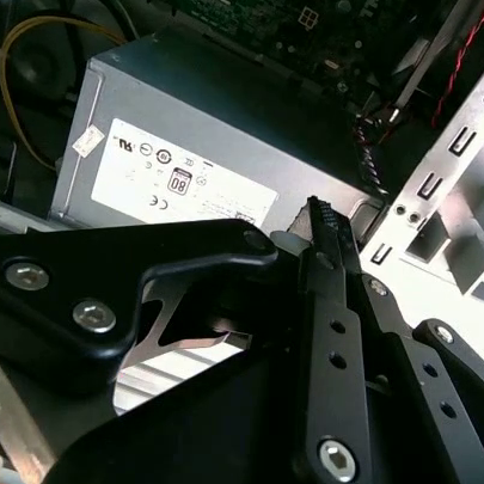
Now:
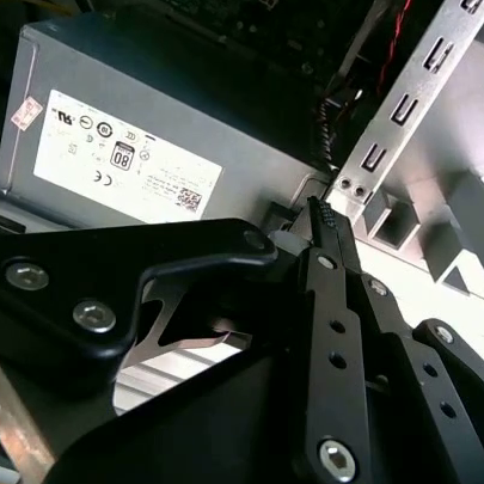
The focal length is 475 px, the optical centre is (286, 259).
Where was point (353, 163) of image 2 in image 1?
[408, 191]
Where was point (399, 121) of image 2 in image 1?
[457, 152]
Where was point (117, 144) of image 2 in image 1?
[175, 170]
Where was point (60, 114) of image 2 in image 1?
[121, 141]
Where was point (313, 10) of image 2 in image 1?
[350, 30]
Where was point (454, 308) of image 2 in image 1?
[480, 320]
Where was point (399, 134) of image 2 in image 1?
[455, 163]
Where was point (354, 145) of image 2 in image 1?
[409, 173]
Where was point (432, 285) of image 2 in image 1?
[459, 297]
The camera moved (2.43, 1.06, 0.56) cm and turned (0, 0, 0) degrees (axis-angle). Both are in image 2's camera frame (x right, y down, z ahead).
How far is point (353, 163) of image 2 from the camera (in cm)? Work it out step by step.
Same point in image 1: (408, 191)
Lens distortion: small
Without the rotation = (408, 191) rotated by (0, 0, 0) degrees = (408, 191)
Shift in x = 408 - 353 = 55 px
Pixels from centre = 408 - 286 = 122 px
Depth = (focal length × move right - pixels from centre × move ahead) / shift = (475 × 2.43 - 122 × 0.56) / 55 = (1154.25 - 68.32) / 55 = 1085.93 / 55 = 19.7 cm
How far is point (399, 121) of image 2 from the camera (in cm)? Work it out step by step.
Same point in image 1: (457, 152)
Lens distortion: small
Without the rotation = (457, 152) rotated by (0, 0, 0) degrees = (457, 152)
Shift in x = 457 - 399 = 58 px
Pixels from centre = 457 - 286 = 171 px
Depth = (focal length × move right - pixels from centre × move ahead) / shift = (475 × 2.43 - 171 × 0.56) / 58 = (1154.25 - 95.76) / 58 = 1058.49 / 58 = 18.2 cm
